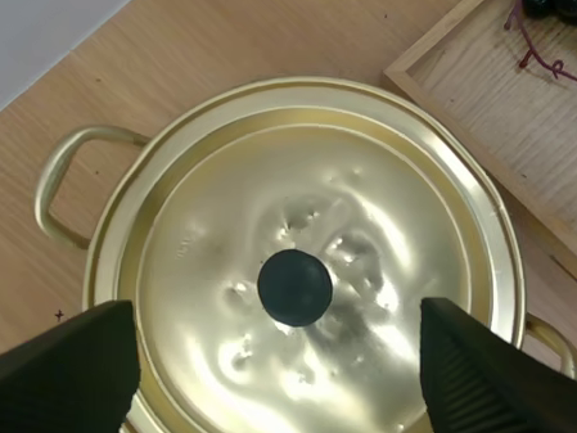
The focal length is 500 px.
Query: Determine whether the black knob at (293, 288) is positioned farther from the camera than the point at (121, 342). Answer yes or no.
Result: yes
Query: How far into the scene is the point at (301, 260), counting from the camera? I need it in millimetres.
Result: roughly 171 millimetres
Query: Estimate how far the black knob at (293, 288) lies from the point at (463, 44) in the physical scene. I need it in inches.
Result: roughly 7.2 inches
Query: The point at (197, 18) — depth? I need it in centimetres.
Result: roughly 29.8 centimetres
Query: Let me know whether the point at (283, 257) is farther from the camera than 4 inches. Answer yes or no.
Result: yes
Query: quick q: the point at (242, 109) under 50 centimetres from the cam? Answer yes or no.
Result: yes
